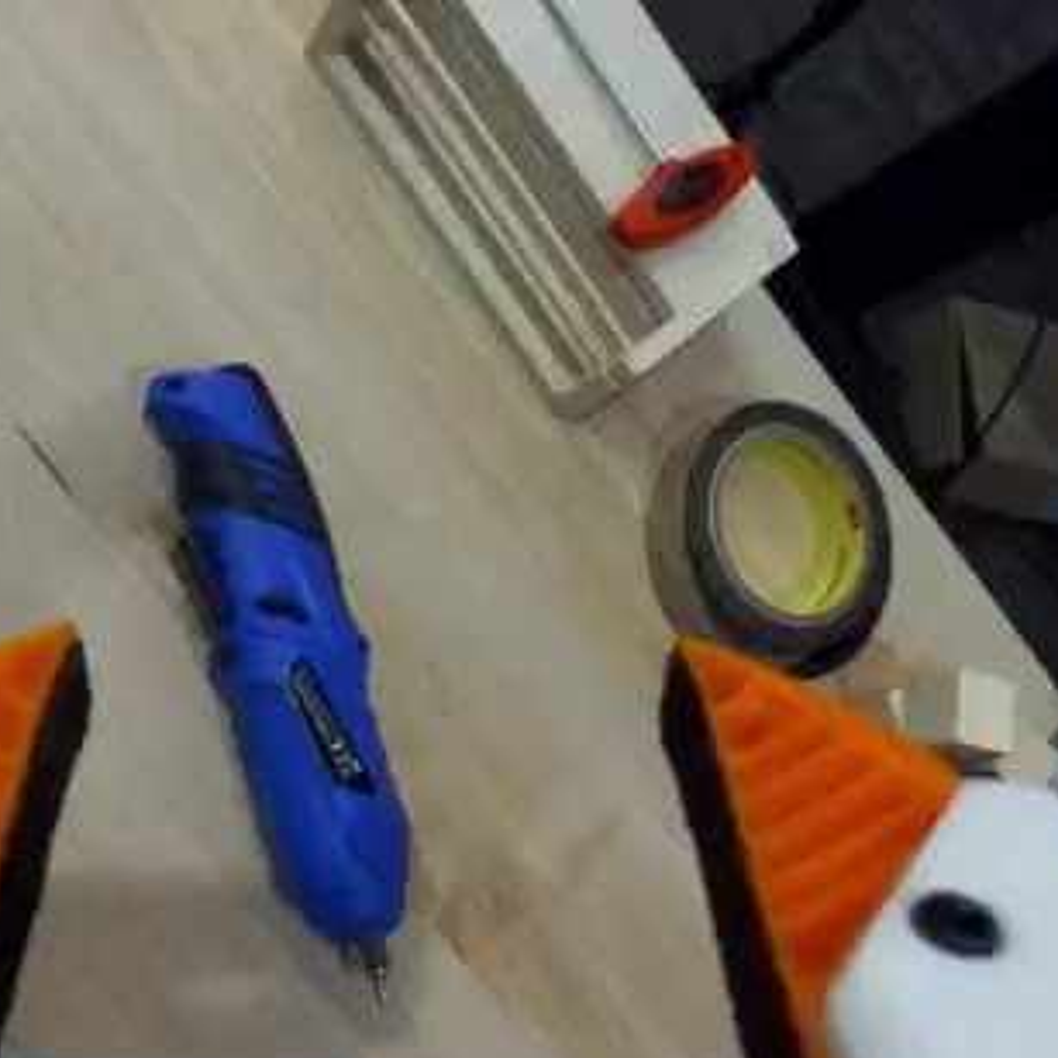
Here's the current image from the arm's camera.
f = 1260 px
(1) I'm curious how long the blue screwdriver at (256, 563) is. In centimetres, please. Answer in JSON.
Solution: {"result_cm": 22.5}
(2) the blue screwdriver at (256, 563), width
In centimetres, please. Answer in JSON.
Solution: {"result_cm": 5.0}
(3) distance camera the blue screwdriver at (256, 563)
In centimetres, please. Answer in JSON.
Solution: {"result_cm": 42.2}
